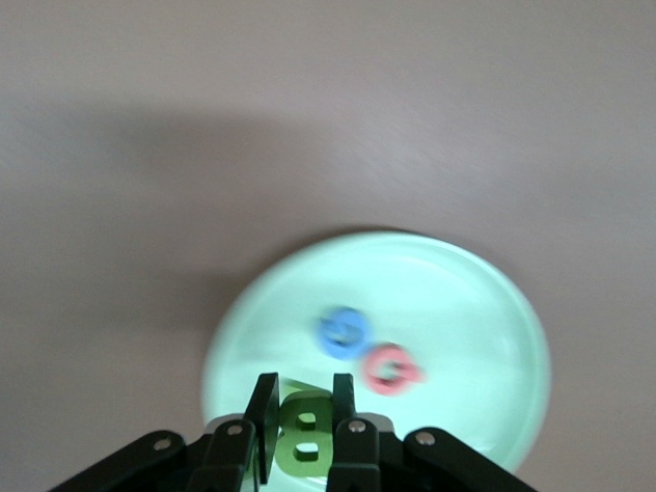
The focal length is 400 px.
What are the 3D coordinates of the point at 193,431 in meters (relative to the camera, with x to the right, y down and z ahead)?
(-0.086, 0.118, 0.255)

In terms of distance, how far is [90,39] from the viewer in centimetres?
20.5

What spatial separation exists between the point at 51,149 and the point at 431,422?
0.276m

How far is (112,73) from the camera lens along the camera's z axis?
20.9 cm

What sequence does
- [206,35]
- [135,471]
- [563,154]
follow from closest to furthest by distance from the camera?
[135,471], [206,35], [563,154]

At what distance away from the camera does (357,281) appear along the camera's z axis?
9.20 inches

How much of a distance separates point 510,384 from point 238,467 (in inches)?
8.26

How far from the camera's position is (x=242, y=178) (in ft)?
0.736

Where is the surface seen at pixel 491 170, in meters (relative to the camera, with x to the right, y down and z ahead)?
(0.096, -0.044, 0.234)

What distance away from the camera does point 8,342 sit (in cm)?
23.4

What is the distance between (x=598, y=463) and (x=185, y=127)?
35.6 cm

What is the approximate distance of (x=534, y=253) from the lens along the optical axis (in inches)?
9.72

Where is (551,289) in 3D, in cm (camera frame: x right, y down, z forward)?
(14.2, 2.7, 25.3)

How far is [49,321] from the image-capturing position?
9.19 inches

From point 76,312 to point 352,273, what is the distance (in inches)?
6.40

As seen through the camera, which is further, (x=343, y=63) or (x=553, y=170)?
(x=553, y=170)

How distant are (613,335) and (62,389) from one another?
354 mm

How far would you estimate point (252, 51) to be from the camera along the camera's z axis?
0.694 feet

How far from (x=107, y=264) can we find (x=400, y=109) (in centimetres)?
18.7

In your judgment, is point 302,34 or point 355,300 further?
point 355,300

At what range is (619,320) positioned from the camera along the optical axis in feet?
0.857

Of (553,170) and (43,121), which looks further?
(553,170)

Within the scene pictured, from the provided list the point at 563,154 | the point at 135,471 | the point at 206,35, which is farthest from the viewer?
the point at 563,154
